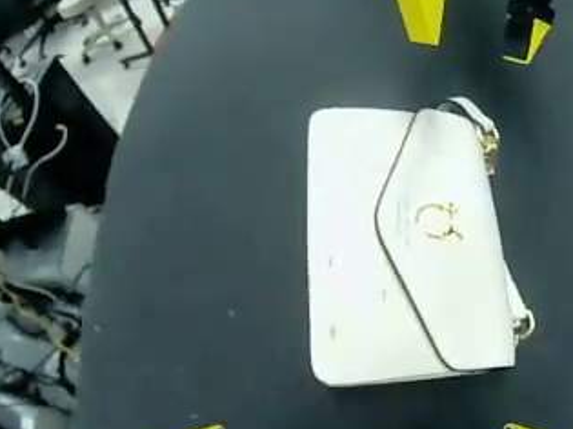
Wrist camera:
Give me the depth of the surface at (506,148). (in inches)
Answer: 12.5 inches
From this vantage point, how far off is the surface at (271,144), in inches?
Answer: 14.5 inches
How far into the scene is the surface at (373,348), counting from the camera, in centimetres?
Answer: 21.4 centimetres
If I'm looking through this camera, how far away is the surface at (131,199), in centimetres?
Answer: 37.8 centimetres
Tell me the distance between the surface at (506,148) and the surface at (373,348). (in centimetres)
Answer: 23.6 centimetres
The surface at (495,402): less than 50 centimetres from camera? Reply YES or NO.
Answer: YES
